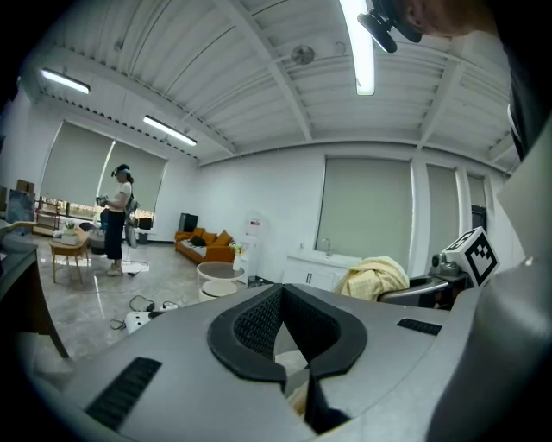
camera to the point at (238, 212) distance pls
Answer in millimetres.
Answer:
2765
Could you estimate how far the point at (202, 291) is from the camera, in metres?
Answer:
1.287
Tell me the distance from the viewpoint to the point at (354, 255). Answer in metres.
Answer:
1.831
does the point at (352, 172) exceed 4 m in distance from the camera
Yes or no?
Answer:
No.
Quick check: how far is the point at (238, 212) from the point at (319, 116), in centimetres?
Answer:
236.4
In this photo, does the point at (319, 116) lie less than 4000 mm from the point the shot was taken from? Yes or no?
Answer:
Yes.
